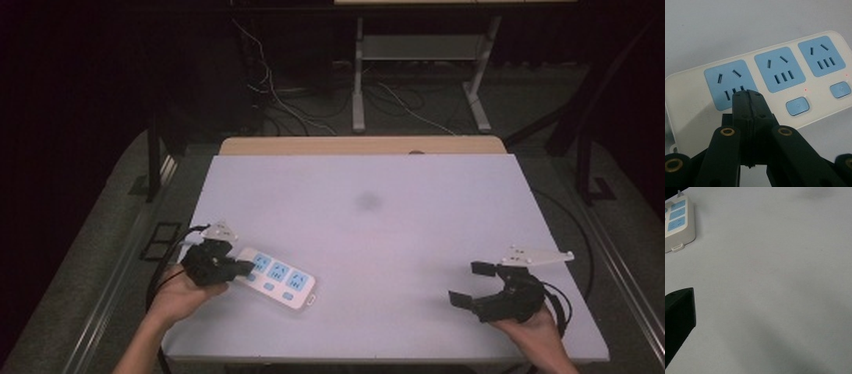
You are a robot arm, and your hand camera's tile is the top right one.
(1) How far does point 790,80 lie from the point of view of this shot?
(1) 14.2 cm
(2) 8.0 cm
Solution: 1
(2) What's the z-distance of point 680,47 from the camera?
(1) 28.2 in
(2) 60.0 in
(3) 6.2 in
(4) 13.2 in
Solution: 3
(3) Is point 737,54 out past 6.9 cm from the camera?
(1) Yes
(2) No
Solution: 1
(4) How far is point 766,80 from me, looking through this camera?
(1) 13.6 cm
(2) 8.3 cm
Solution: 1
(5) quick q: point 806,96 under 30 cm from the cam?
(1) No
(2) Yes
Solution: 2
